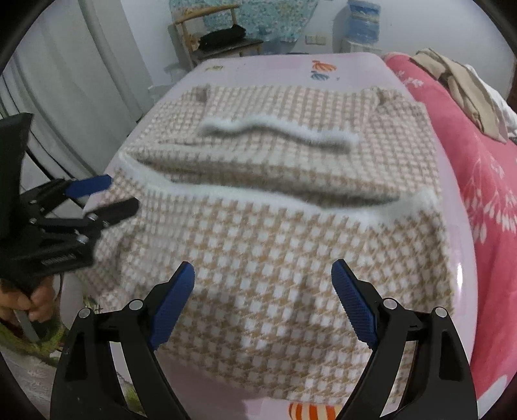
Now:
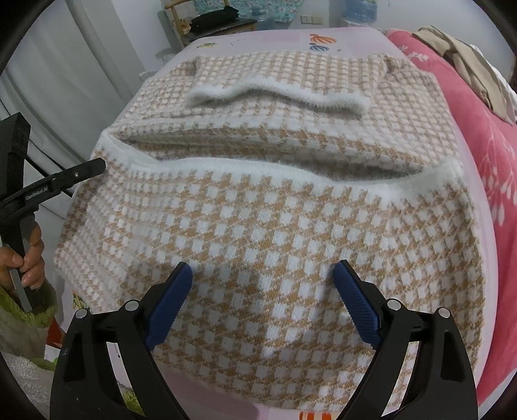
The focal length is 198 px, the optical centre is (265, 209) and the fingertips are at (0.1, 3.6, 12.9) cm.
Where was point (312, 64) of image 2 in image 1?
[310, 100]
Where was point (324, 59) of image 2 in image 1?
[321, 95]
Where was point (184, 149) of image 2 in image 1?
[197, 175]
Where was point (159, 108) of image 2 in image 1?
[173, 133]
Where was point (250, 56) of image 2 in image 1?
[256, 89]
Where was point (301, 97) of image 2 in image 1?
[298, 134]
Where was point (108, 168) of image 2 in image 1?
[125, 185]
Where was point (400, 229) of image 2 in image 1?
[377, 249]
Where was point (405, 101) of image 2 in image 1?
[392, 134]
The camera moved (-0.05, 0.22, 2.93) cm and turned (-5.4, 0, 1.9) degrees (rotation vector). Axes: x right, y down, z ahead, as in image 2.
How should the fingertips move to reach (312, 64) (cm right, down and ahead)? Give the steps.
Same point in image 1: (310, 100)
Lens distortion: too large to triangulate
Depth ≈ 15.8 cm
Right of the camera ≈ 4.9 cm
Down from the camera ≈ -14.8 cm
Offset = (right, down, depth) - fingertips = (4.9, -14.8, 15.8) - (0.1, 3.6, 12.9) = (4.8, -18.4, 2.9) cm
If I closed now, would that point be between the fingertips? no
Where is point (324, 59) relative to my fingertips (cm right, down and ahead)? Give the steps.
Same point in image 1: (321, 95)
Lens distortion: too large to triangulate
Depth ≈ 16.0 cm
Right of the camera ≈ 6.4 cm
Down from the camera ≈ -16.1 cm
Offset = (right, down, depth) - fingertips = (6.4, -16.1, 16.0) - (0.1, 3.6, 12.9) = (6.3, -19.7, 3.1) cm
If I closed now, would that point be between the fingertips? no
